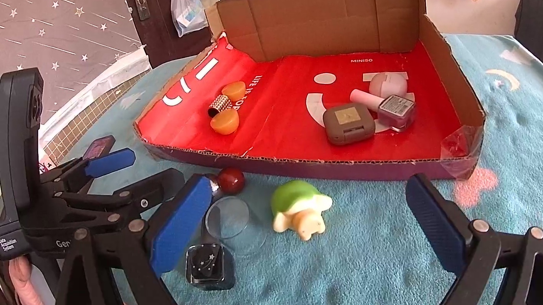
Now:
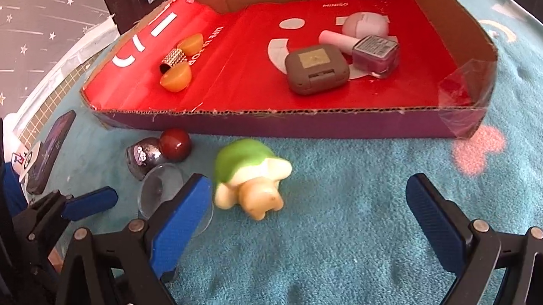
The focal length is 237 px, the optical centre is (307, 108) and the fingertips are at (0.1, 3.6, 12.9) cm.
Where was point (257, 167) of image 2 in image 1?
[308, 201]
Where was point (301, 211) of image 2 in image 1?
[338, 234]
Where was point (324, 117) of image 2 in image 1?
[358, 166]
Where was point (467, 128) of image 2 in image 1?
[464, 172]
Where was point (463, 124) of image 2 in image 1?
[461, 170]
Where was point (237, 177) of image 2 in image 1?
[293, 208]
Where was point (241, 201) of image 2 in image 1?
[295, 226]
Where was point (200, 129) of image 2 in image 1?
[253, 169]
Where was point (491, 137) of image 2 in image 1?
[485, 178]
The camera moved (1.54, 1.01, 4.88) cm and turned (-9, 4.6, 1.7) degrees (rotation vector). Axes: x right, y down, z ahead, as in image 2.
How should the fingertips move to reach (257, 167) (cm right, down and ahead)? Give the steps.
In image 1: (308, 201)
Lens distortion: too large to triangulate
Depth ≈ 11.8 cm
Right of the camera ≈ -2.6 cm
Down from the camera ≈ 3.1 cm
From the fingertips = (right, down, depth) - fingertips = (-2.6, 3.1, 11.8) - (0.1, 3.6, 12.9) = (-2.7, -0.5, -1.1) cm
If I closed now, would that point be between the fingertips? maybe
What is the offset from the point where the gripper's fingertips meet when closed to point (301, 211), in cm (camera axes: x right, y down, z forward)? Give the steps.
In image 1: (338, 234)
Lens distortion: too large to triangulate
Depth ≈ 12.6 cm
Right of the camera ≈ -0.4 cm
Down from the camera ≈ 5.9 cm
From the fingertips = (right, down, depth) - fingertips = (-0.4, 5.9, 12.6) - (0.1, 3.6, 12.9) = (-0.5, 2.3, -0.3) cm
If I closed now, would that point be between the fingertips? no
